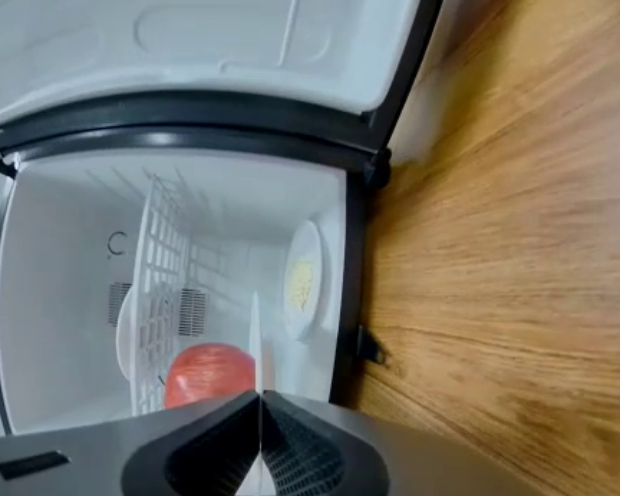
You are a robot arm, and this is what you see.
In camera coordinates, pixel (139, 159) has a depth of 18.8 centimeters.
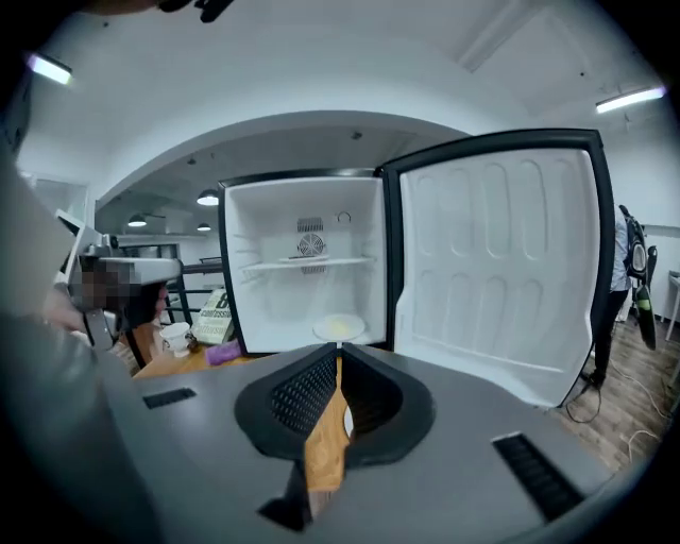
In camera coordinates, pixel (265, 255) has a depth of 54.0 centimeters.
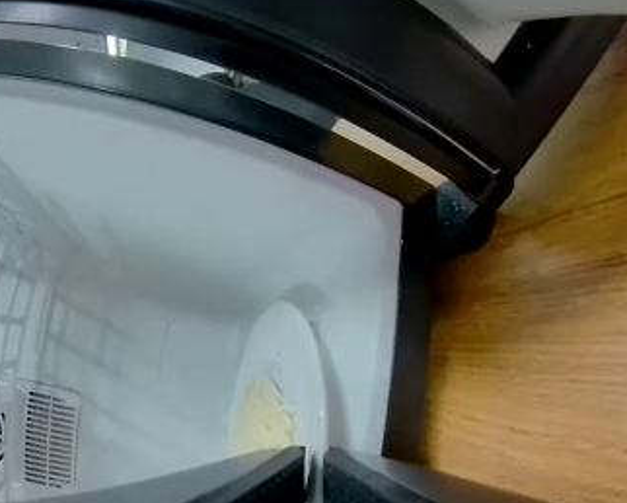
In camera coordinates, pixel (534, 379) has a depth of 9.3 centimeters.
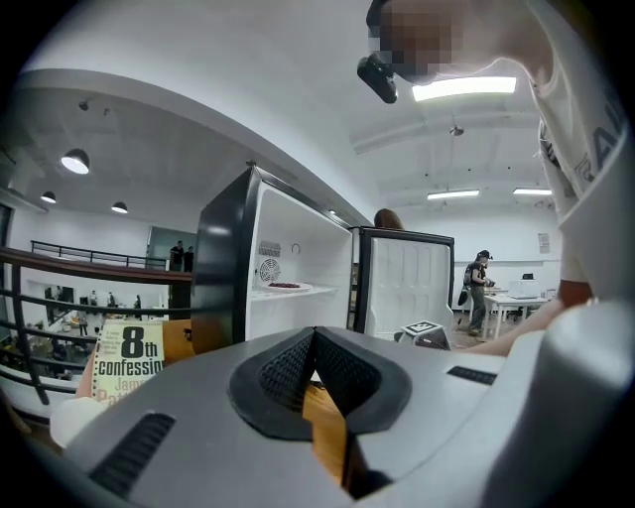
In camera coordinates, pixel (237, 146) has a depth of 210.9 centimeters.
